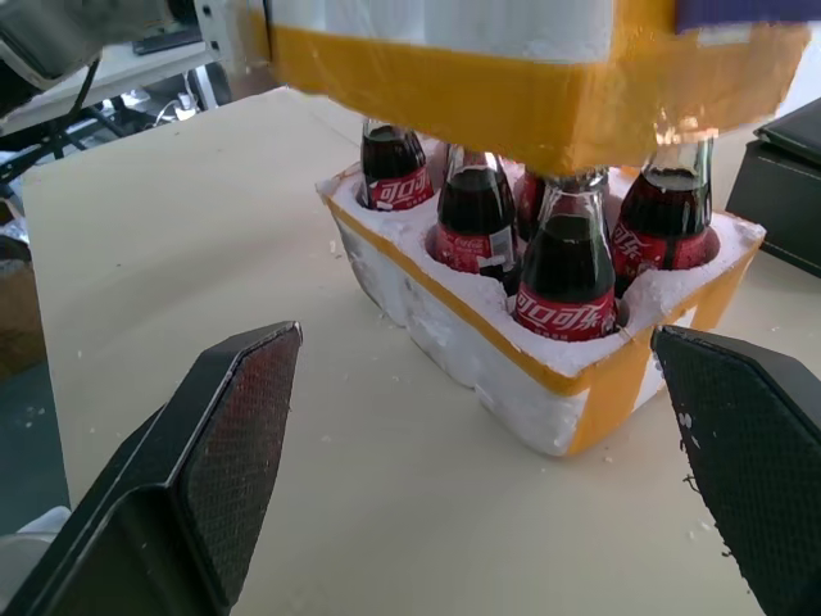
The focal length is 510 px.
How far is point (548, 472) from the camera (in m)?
0.302
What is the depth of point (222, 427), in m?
0.066
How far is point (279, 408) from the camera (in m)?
0.089
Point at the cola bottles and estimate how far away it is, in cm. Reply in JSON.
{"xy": [563, 277], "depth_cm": 23.2}
